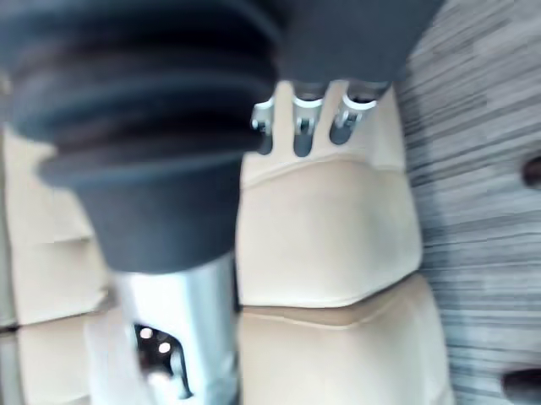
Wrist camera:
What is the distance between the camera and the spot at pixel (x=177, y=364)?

8.3cm

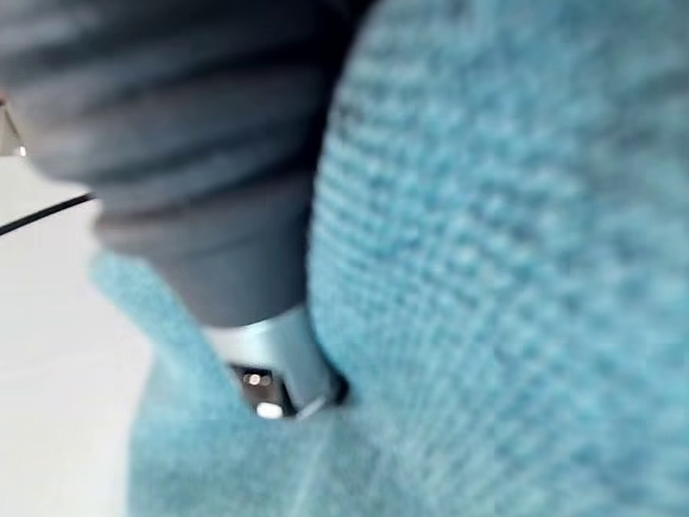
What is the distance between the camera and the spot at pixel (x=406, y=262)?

9.3cm

